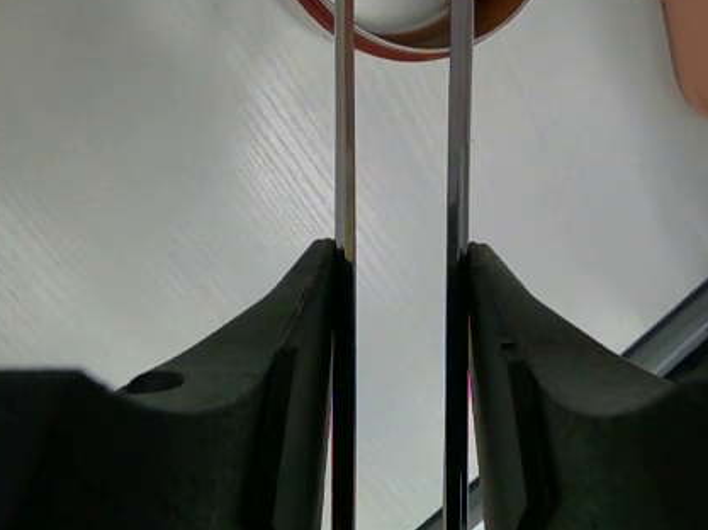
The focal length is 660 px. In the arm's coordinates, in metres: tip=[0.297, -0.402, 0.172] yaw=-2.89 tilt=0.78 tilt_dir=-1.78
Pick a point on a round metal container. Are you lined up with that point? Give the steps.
Round metal container: at (403, 9)
Spot straight below the gripper: (264, 154)
Offset right in the image ~ 0.061 m
Offset up in the image ~ 0.064 m
Image right, in the arm's axes = (cos(yaw), sin(yaw)) = (cos(-2.89), sin(-2.89)) = (-0.969, -0.249)
Image up, in the arm's axes = (-sin(yaw), cos(yaw)) = (0.249, -0.969)
Move = offset right * image right + offset up * image up = 0.061 * (-0.969, -0.249) + 0.064 * (0.249, -0.969) = (-0.043, -0.077) m
New position = tip + move = (0.297, -0.402) + (-0.043, -0.077) = (0.254, -0.479) m
Length of the move = sqrt((-0.043)**2 + (-0.077)**2) = 0.088 m
Lined up (within 0.02 m)? 0.088 >= 0.02, so no
